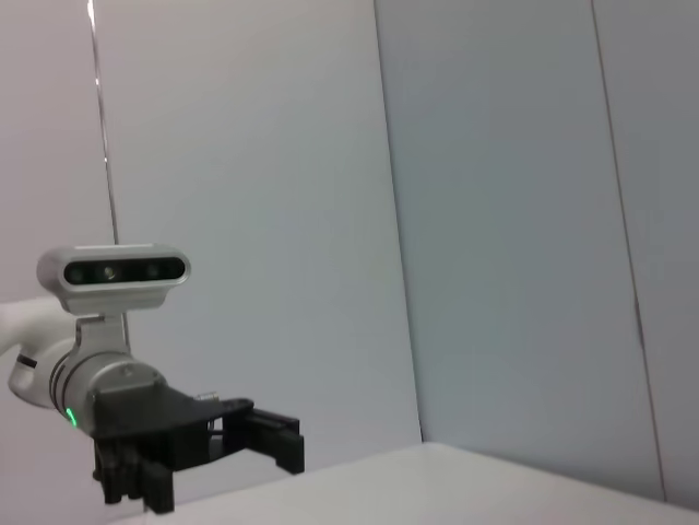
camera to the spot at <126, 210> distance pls 83.0 centimeters
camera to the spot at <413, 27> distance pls 93.3 centimeters
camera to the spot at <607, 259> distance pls 70.2 centimeters
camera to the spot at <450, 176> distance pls 89.6 centimeters
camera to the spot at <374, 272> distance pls 98.3 centimeters
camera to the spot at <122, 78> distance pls 83.6 centimeters
